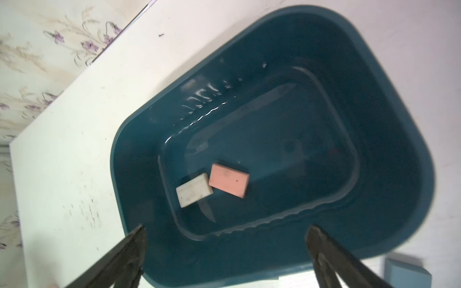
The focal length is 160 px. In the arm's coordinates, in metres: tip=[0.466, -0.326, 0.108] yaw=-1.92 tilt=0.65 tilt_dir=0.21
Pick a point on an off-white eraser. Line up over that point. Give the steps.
Off-white eraser: at (196, 189)
Where the gripper would land: (259, 196)
Gap right in the picture ≈ -0.076 m
Gap up in the picture ≈ 0.004 m
Picture right, in the arm's axes = (cos(yaw), sin(yaw)) = (cos(-1.92), sin(-1.92)) = (-0.342, -0.940)
Picture up, in the arm's axes = (-sin(yaw), cos(yaw)) = (0.940, -0.342)
Move = gap right × picture right + gap up × picture up = -0.076 × (-0.342, -0.940) + 0.004 × (0.940, -0.342) = (0.030, 0.070) m
Target = tip + move = (0.466, -0.326) + (0.030, 0.070) = (0.496, -0.256) m
Distance to move = √(0.030² + 0.070²) = 0.076 m
Lined up to begin with (within 0.02 m)? 0.076 ≥ 0.02, so no
